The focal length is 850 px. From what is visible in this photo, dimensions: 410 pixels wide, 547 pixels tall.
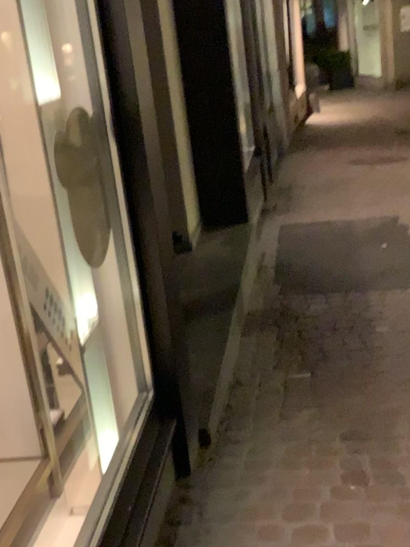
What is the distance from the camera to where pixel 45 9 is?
7.70 ft

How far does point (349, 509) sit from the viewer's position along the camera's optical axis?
248 cm

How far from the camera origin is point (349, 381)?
11.4 feet

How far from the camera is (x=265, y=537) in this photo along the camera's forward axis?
93.8 inches

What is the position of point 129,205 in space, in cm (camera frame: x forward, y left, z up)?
(252, 22, 20)

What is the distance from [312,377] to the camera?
354 centimetres

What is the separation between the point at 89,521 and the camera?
2.04 meters

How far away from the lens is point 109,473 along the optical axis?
7.05 feet

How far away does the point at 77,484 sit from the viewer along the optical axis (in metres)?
2.81

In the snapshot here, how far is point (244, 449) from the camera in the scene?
293cm
